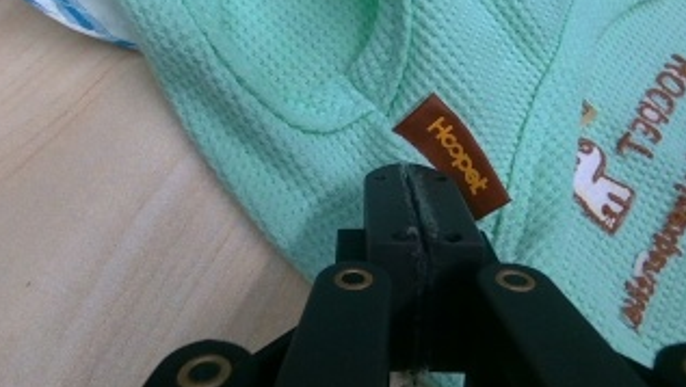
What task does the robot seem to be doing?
Handling or folding clothing

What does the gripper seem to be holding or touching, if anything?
The closed gripper seems to be at or touching the mint green textured cloth, though it's hard to tell whether it has hold of it.

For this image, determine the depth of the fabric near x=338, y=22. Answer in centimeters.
11.7 centimetres

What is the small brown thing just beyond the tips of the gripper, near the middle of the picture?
It is a brown tag with yellow lettering that looks like "Hoopet".

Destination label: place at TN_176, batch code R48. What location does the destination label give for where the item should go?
The label says the item should go to TN_176.

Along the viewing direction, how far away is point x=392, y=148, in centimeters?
9.9 centimetres

